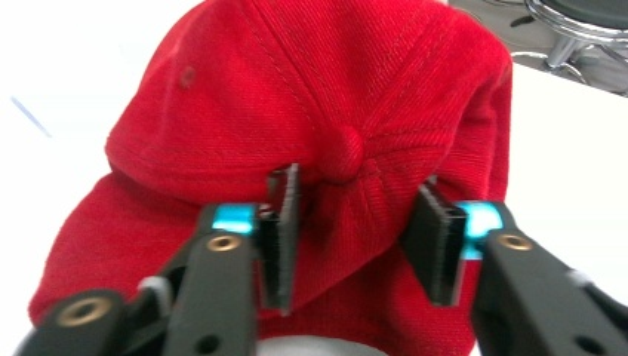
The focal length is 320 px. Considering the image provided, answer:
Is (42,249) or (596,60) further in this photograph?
(596,60)

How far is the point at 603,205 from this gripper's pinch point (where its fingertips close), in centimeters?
16.1

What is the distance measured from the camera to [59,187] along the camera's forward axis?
17.3 cm

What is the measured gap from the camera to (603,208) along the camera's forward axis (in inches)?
6.81

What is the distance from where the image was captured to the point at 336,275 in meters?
0.093

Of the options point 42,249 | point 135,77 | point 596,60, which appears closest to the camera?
point 42,249

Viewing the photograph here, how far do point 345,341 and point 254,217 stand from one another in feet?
0.250

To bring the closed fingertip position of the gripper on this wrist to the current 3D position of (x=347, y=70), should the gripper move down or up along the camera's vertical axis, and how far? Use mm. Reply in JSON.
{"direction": "up", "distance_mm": 40}

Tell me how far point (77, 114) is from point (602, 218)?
312mm

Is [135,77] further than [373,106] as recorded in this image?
Yes

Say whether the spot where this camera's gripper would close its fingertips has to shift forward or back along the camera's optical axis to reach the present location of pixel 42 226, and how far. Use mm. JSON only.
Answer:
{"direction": "forward", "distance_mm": 48}

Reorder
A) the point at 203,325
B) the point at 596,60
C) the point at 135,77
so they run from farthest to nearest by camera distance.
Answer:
the point at 596,60, the point at 135,77, the point at 203,325

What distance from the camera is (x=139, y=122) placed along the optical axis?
108 millimetres

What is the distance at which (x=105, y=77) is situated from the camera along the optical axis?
225mm

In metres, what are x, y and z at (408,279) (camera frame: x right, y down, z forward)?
(0.029, 0.032, 0.100)

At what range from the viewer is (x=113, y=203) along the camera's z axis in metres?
0.106

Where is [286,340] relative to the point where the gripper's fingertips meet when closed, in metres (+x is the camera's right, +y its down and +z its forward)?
(-0.019, 0.056, 0.010)

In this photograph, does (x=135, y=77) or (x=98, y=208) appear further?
(x=135, y=77)

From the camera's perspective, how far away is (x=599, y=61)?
115.2 cm

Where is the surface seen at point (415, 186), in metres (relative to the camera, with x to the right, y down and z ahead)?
(0.027, 0.002, 0.085)

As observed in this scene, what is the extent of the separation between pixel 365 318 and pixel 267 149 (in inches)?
2.65

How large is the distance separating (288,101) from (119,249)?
0.068 m

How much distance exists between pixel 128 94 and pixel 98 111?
22 millimetres

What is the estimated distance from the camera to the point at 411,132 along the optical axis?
82 millimetres

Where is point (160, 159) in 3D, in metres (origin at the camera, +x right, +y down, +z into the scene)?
(-0.045, -0.005, 0.095)

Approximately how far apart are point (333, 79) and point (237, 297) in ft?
0.239

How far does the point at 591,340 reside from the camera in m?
0.045
